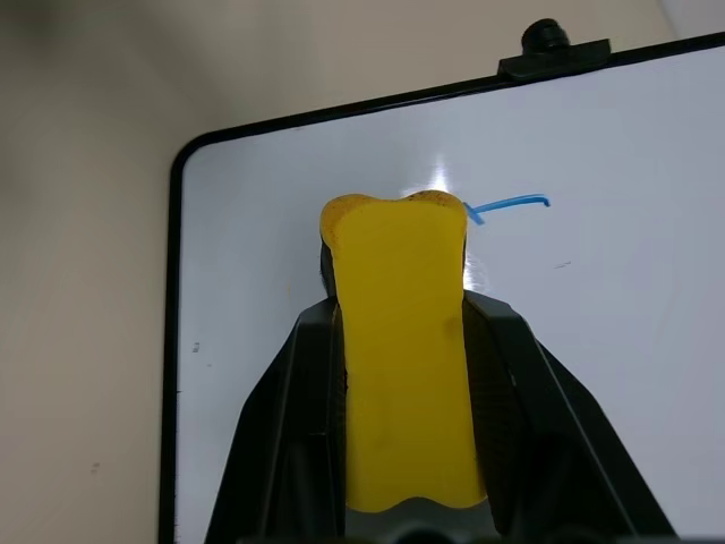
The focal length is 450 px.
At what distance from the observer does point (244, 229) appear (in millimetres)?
130

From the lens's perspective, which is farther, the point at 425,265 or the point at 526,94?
the point at 526,94

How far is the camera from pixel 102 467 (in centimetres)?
11.1

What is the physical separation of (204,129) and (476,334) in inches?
4.78

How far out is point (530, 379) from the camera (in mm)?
67

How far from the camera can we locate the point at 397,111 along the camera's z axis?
138 millimetres

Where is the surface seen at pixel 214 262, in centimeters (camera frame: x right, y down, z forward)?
(-4.1, -0.3, 12.8)

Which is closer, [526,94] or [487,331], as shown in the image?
[487,331]

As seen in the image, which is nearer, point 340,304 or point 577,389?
point 577,389

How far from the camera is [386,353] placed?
87 mm

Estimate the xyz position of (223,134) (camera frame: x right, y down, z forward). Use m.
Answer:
(-0.043, -0.044, 0.144)

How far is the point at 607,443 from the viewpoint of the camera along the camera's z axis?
61 millimetres

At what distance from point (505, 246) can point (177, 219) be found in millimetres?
97

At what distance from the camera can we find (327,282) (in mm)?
113

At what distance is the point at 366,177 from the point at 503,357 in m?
0.08

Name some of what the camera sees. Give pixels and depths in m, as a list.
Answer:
- eraser [403,340]: 0.088 m
- drawings [509,203]: 0.124 m

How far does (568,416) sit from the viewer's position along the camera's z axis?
0.06 meters

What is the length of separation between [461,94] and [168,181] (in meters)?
0.10
